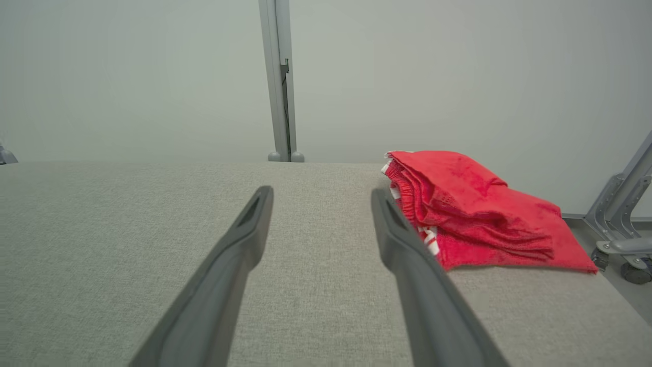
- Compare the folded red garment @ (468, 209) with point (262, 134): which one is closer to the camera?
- The folded red garment @ (468, 209) is closer to the camera.
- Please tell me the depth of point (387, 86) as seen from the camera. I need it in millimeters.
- Roughly 629 millimeters from the viewpoint.
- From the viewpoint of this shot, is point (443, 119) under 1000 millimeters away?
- Yes.
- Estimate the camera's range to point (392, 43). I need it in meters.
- About 0.578 meters from the camera.
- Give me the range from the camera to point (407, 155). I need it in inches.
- Approximately 13.0 inches.
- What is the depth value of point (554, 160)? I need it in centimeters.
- Somewhere near 69.9 centimeters.
